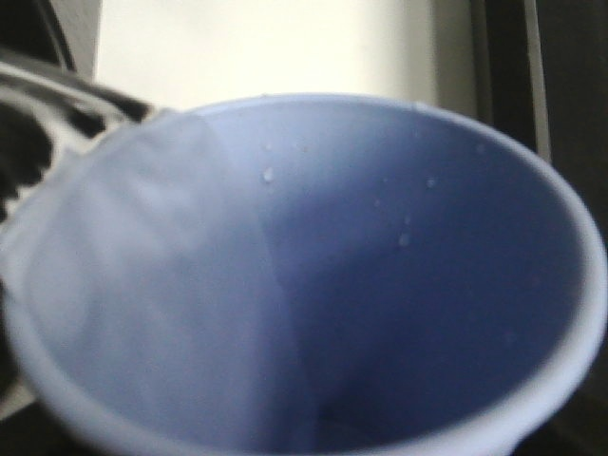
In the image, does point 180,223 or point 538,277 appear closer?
point 538,277

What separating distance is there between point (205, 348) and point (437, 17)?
352 mm

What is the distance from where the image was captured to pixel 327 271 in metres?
0.134

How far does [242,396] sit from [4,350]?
0.061 m

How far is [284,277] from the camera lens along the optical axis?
13.5 centimetres

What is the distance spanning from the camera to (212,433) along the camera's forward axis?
0.314 feet

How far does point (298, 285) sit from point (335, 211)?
0.025 meters

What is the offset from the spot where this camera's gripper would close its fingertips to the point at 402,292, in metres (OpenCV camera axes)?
(0.024, -0.013, 0.004)

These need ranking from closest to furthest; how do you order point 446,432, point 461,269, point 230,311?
point 446,432
point 461,269
point 230,311

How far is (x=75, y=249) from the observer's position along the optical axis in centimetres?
8.2

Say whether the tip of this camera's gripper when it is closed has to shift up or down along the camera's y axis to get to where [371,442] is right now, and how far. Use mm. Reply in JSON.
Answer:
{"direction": "down", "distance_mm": 33}

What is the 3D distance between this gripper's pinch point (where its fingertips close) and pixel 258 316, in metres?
0.022

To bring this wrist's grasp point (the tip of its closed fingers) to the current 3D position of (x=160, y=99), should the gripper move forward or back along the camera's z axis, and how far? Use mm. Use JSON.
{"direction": "forward", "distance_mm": 284}

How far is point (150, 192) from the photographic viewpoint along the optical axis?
0.103 meters

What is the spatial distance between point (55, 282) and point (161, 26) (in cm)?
39.3

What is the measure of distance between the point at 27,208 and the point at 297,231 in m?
0.068

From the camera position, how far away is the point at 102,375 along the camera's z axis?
0.260 ft

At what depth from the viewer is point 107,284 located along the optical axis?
8.9 cm

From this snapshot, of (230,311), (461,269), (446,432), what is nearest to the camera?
(446,432)

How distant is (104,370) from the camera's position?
81 mm

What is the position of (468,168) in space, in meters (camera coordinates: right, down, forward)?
(0.035, -0.011, 0.103)

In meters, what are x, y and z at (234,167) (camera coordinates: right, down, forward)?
(-0.019, -0.013, 0.122)

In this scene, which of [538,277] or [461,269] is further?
[461,269]

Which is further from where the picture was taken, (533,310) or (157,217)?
(157,217)

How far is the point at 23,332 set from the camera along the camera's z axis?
6.1 centimetres

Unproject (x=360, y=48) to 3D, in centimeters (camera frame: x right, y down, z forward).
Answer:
(4.2, -13.6, 37.6)

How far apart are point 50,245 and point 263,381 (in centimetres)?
8.2
